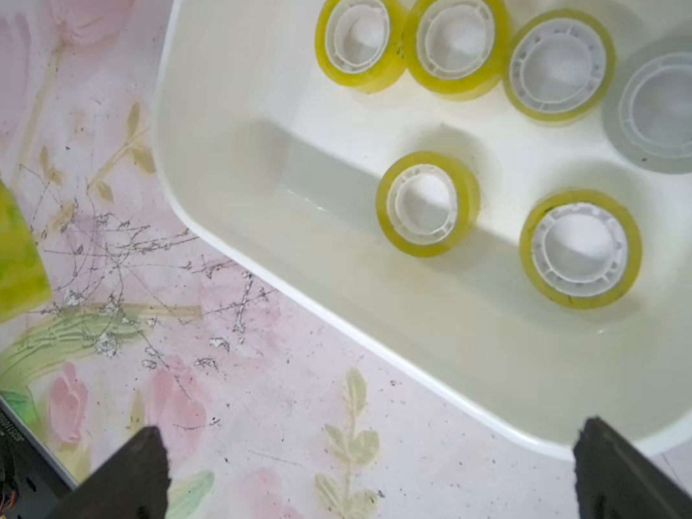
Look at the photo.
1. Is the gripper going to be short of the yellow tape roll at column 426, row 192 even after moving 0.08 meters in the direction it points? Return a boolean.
True
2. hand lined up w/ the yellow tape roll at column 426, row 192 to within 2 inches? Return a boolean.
True
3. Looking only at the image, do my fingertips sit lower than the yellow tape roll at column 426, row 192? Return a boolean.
True
